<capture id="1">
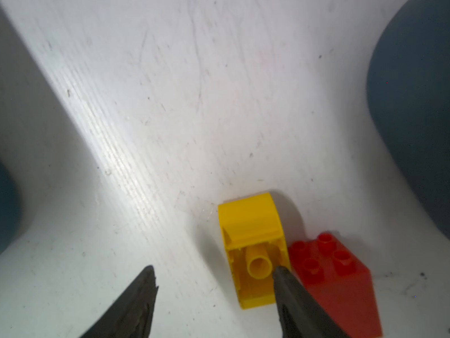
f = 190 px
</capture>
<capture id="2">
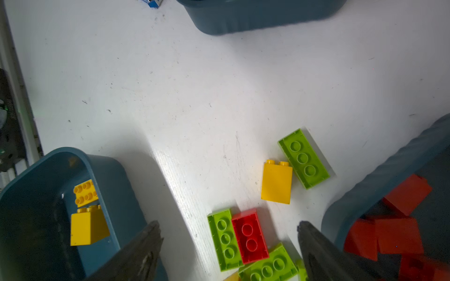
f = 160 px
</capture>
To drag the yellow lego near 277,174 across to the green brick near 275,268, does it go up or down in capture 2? down
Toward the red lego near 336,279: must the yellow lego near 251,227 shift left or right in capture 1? right
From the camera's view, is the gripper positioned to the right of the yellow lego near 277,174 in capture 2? no
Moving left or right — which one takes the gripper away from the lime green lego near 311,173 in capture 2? left
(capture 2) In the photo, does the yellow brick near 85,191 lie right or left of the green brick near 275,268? left
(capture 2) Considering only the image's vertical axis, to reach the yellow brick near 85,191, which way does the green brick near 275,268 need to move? up
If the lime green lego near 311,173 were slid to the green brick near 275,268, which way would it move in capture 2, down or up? down
